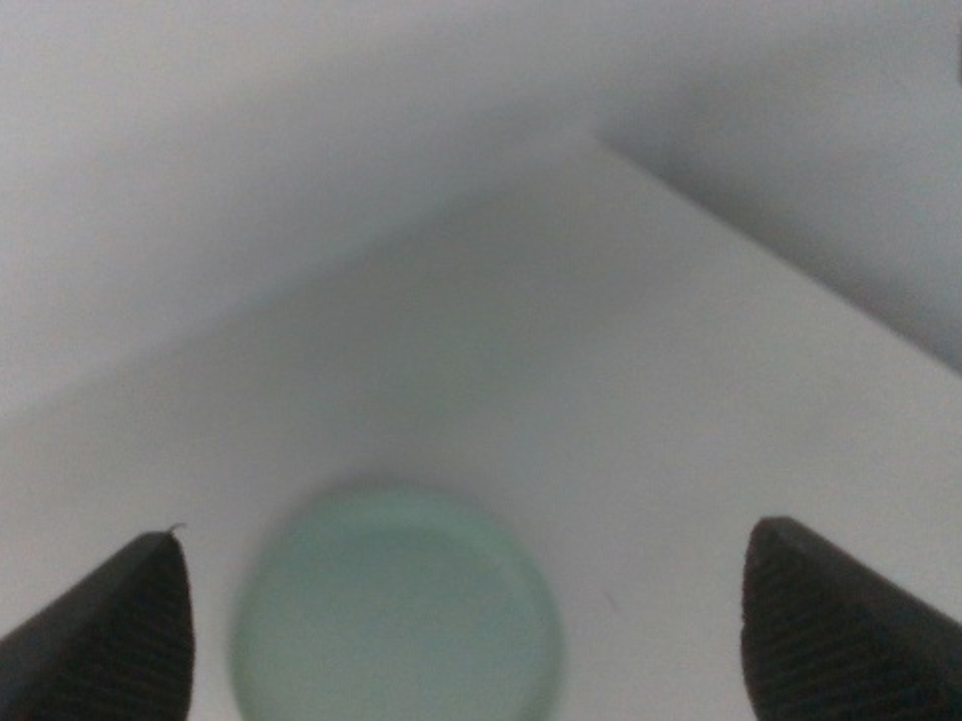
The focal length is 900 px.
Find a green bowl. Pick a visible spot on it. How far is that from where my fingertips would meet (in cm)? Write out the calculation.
Where the fingertips would meet: at (475, 582), depth ≈ 11.9 cm
Green bowl: at (395, 613), depth ≈ 54.3 cm
Forward = object depth − fingertip depth = 54.3 − 11.9 = 42.4 cm
Right of the fingertips ≈ -3.4 cm
Down from the fingertips ≈ 12.1 cm
Distance = √(forward² + right² + down²) = √(42.4² + (-3.4)² + 12.1²) = 44.2 cm
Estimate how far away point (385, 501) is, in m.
0.596
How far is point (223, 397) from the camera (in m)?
0.667
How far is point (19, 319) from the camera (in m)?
0.583
